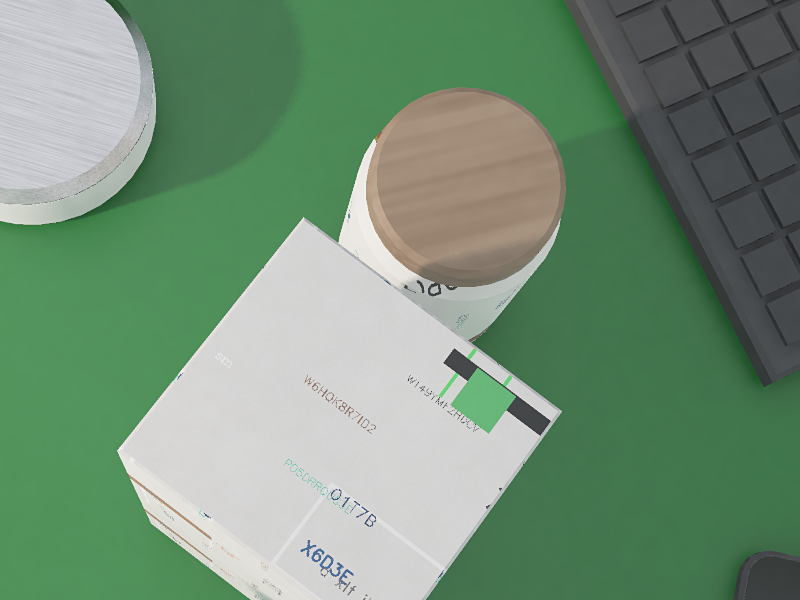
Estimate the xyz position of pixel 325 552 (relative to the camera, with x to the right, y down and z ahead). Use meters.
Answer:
(-0.016, 0.056, 0.366)

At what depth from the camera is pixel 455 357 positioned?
1.243 feet

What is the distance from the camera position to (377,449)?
37.2 centimetres

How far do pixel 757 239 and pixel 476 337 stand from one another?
107 millimetres

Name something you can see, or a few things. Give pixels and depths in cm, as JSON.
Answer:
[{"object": "box", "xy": [331, 436], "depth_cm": 37.2}]

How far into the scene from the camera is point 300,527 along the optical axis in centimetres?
36.7

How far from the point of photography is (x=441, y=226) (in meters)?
0.472

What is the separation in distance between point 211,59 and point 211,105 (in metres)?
0.017

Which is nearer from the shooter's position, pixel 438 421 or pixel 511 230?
pixel 438 421

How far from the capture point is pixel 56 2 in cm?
55.9

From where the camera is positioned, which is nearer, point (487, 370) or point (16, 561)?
point (487, 370)

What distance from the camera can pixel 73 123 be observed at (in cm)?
55.1

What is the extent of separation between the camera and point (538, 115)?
1.990 ft

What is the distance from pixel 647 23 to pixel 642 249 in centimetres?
8.2

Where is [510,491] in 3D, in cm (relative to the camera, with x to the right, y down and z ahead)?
(3.8, 6.6, 57.6)

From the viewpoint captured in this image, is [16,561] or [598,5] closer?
[16,561]

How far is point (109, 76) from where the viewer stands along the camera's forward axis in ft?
1.823

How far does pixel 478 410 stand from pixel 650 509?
22.0cm
